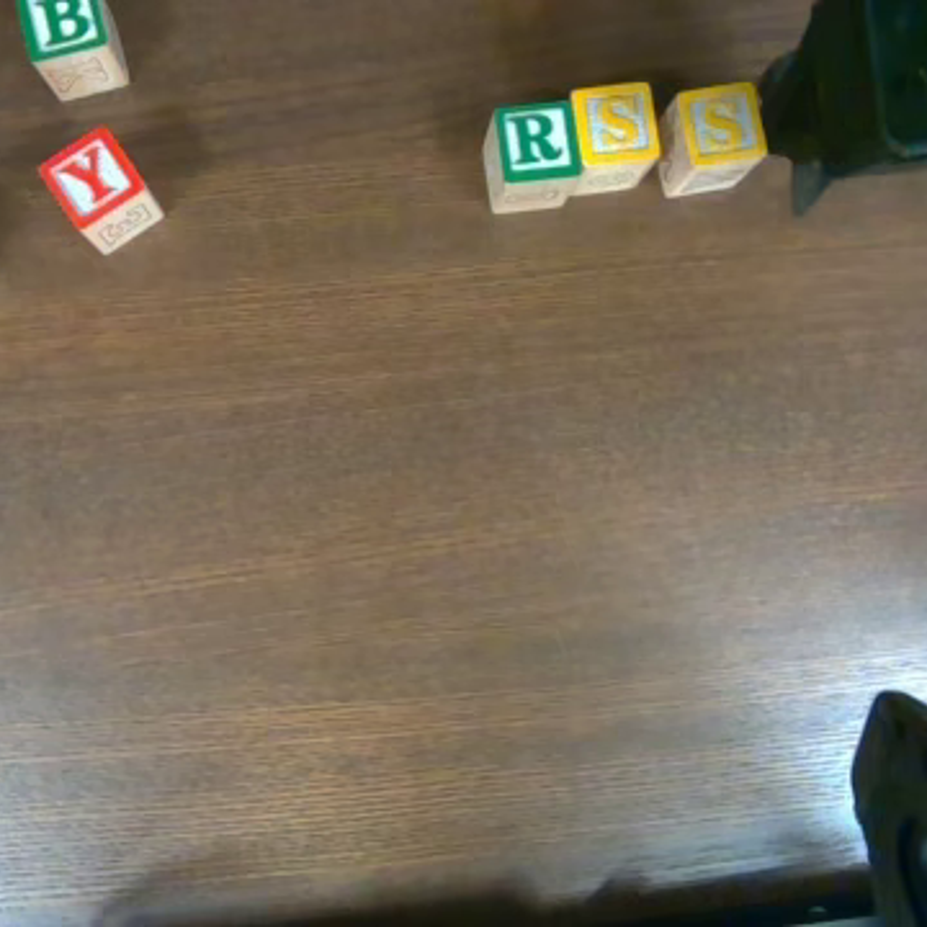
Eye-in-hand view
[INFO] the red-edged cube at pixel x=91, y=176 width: 30 mm
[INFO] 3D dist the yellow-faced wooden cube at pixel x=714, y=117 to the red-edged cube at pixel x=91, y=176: 234 mm
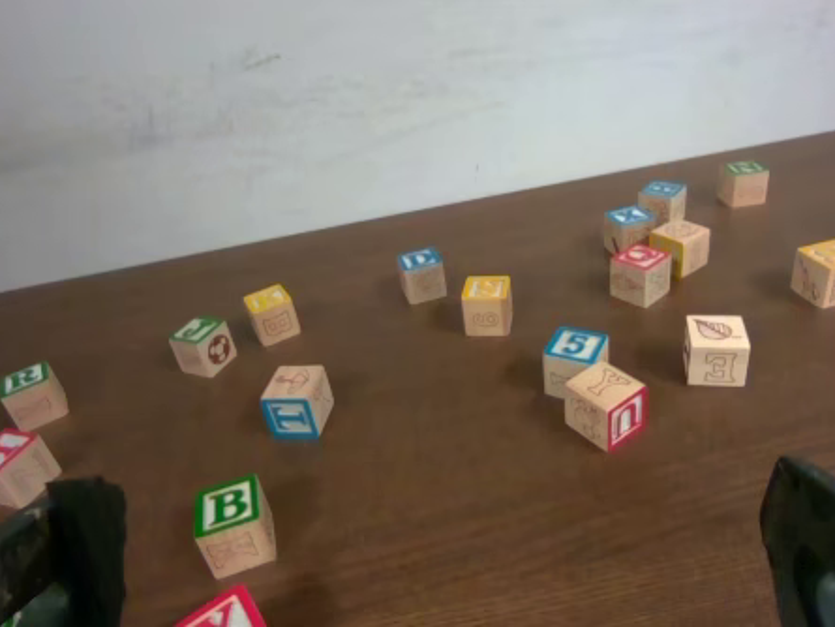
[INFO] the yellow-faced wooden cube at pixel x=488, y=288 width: 33 mm
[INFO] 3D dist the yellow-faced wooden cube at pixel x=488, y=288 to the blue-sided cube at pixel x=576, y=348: 89 mm
